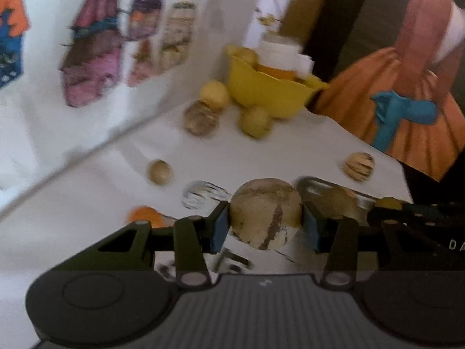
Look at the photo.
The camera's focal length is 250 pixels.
To guard the brown stickered fruit near (266, 210) against a sideways collision with the small round fruit near (159, 171), on which side of the brown stickered fruit near (266, 210) should a bumper go, left or right?
Left.
Were the two exactly the same model, which would appear tinier in this gripper's view, the brown stickered fruit near (266, 210) or the small round fruit near (159, 171)?
The small round fruit.
For a person facing the camera, which one is on their left, the brown stickered fruit near (266, 210) or the small round fruit near (159, 171)?
The brown stickered fruit.
Towing the small round fruit near (159, 171) and the brown stickered fruit near (266, 210) away from the lens together, is the brown stickered fruit near (266, 210) the trailing one?
Yes.
